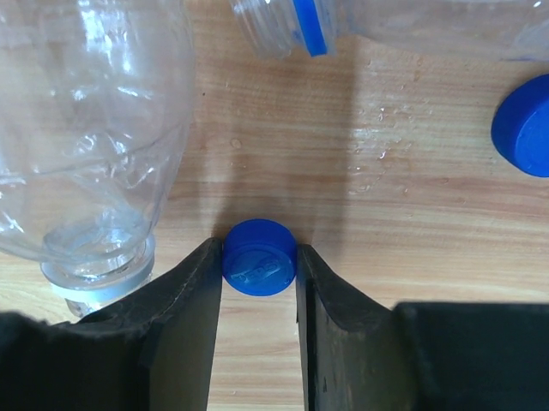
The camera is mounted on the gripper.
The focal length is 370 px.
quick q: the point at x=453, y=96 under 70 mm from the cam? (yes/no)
No
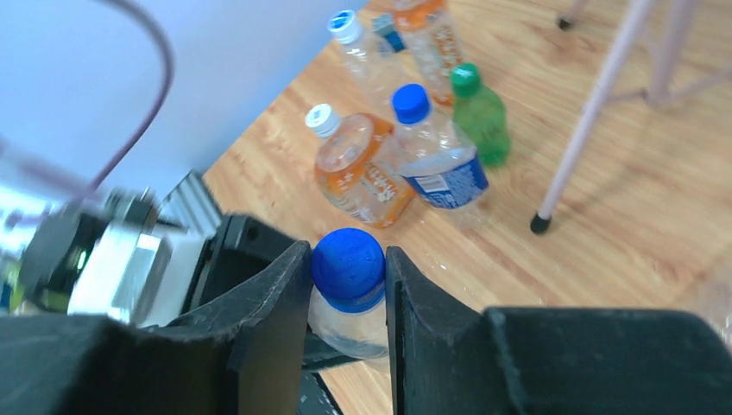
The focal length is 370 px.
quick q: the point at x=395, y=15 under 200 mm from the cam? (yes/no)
No
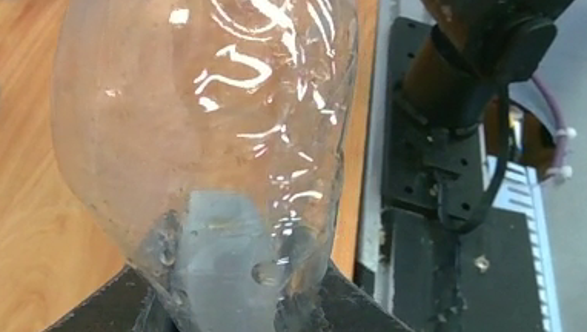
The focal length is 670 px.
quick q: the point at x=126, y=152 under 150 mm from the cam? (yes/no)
Yes
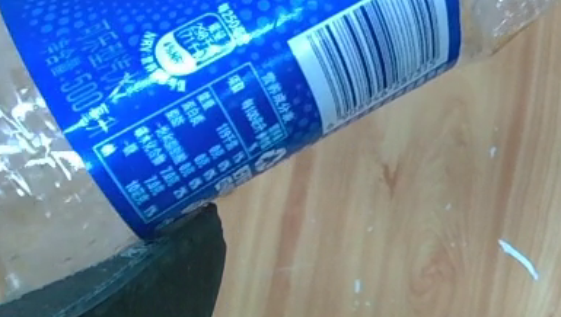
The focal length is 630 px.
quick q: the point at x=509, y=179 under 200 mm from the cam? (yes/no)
No
